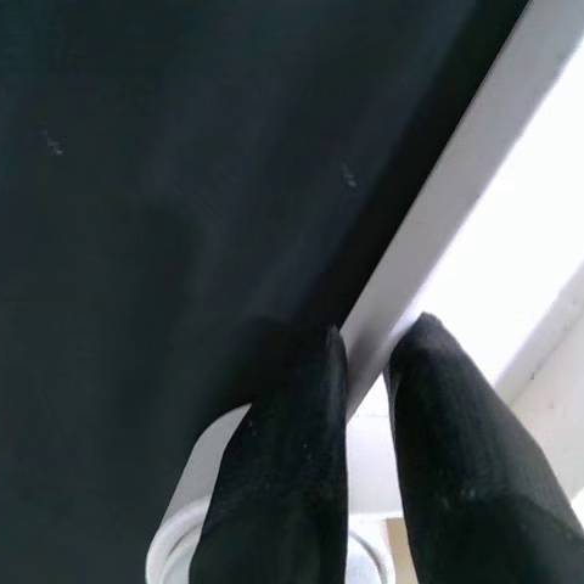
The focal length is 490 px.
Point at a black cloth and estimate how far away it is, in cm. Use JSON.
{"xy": [488, 516], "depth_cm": 5.7}
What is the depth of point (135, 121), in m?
0.111
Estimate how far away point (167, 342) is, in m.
0.139
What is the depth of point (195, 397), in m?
0.149
